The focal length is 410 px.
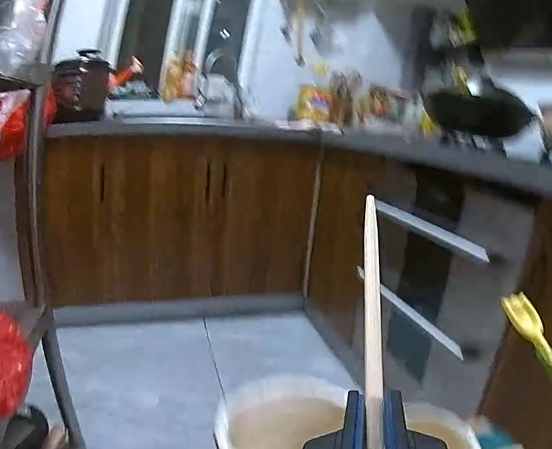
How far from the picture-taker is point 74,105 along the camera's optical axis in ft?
4.54

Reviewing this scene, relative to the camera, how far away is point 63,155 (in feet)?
4.39

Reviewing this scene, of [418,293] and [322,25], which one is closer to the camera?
[418,293]

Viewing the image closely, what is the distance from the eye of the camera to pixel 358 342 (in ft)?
4.04

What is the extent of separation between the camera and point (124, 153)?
1.40 metres

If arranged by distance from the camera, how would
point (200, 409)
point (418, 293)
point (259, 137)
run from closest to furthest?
point (418, 293) < point (200, 409) < point (259, 137)

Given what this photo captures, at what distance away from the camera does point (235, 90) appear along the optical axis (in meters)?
1.90

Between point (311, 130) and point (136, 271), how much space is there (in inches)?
33.55

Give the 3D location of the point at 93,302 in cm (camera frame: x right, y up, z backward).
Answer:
(-74.4, -26.9, -149.5)

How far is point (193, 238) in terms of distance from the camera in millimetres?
1548

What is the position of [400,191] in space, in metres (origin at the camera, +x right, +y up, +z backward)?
(0.323, 0.094, -1.037)

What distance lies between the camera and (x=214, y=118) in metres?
1.88

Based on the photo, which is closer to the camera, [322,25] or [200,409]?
[200,409]

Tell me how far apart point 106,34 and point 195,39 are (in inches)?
18.88

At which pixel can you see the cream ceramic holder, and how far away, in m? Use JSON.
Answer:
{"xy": [271, 422], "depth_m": 0.206}

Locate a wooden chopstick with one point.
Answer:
(374, 297)

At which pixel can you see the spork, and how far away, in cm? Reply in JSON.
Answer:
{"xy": [543, 350], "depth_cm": 17.0}

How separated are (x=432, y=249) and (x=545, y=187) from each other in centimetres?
36.3

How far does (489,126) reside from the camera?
3.408 feet

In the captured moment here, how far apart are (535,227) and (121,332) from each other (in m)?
1.46
